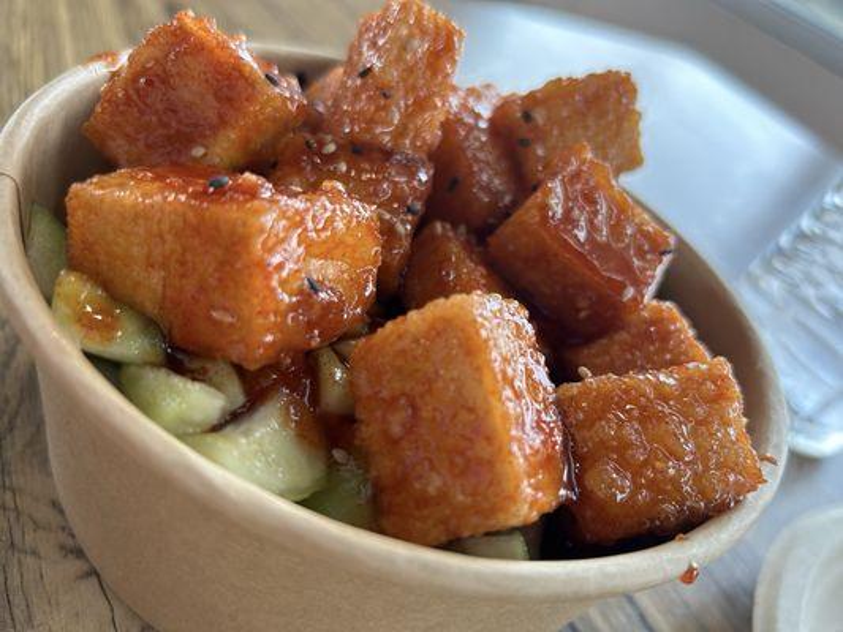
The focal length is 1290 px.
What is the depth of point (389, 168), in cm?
23.5
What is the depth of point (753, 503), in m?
0.220
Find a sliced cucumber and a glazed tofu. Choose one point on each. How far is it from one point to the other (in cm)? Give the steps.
Sliced cucumber: pixel (271, 447), depth ≈ 20.1 cm
Glazed tofu: pixel (228, 258), depth ≈ 19.4 cm
Offset in the image plane ≈ 3.0 cm
Depth offset = 20.1 - 19.4 = 0.7 cm
Straight-line distance = sqrt(offset in the image plane^2 + depth offset^2) = sqrt(3.0^2 + 0.7^2) = 3.1 cm
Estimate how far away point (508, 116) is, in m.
0.264
